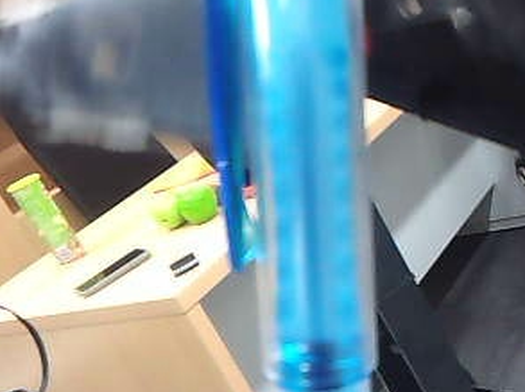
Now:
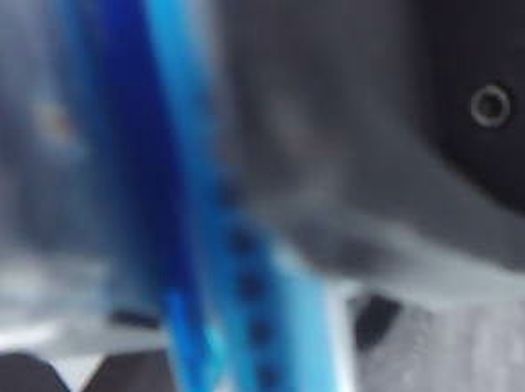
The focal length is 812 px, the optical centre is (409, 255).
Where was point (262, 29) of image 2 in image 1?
moved
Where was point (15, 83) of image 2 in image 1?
moved
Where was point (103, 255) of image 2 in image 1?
moved
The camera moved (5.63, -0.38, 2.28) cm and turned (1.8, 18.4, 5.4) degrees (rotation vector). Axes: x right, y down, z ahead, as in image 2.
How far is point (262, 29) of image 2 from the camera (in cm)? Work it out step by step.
Match in image 1: it moved, so can't triangulate
Estimated depth ≈ 5.2 cm
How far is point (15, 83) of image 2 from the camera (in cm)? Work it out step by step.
Match in image 1: it moved, so can't triangulate
Estimated depth ≈ 4.9 cm
